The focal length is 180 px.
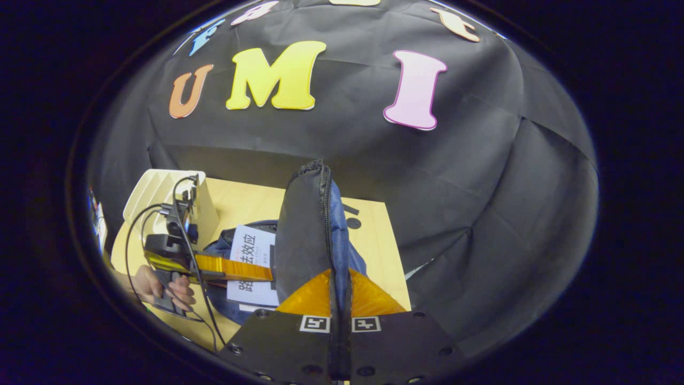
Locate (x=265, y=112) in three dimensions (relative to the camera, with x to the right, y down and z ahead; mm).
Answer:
(-256, -387, 497)

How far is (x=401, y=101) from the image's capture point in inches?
15.99

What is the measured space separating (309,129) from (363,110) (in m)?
0.191

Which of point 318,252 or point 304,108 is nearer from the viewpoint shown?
point 318,252

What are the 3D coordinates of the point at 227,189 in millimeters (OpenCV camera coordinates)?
(-494, -100, 673)

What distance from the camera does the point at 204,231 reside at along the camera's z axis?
16.37 inches

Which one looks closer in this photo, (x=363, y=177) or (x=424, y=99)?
(x=424, y=99)

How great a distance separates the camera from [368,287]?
111mm

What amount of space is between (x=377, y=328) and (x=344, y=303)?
1.41 inches

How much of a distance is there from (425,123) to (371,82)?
21.7 cm

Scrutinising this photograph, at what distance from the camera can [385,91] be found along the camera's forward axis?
0.395 m

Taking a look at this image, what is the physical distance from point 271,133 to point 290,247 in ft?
1.799

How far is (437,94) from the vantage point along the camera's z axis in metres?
0.365

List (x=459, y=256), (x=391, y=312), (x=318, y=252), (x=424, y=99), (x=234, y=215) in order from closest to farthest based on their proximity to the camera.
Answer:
(x=391, y=312)
(x=318, y=252)
(x=424, y=99)
(x=234, y=215)
(x=459, y=256)

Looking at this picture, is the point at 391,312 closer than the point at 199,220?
Yes

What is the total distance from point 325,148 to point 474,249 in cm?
76.9

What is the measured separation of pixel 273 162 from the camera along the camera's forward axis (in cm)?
62.1

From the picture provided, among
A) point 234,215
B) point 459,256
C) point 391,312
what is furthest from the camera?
point 459,256

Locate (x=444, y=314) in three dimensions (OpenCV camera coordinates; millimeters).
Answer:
(565, 635, 640)

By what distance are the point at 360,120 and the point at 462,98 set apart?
369 millimetres

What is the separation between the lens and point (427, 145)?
0.501 metres

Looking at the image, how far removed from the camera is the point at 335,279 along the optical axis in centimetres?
12.2

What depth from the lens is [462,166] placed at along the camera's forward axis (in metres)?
0.504
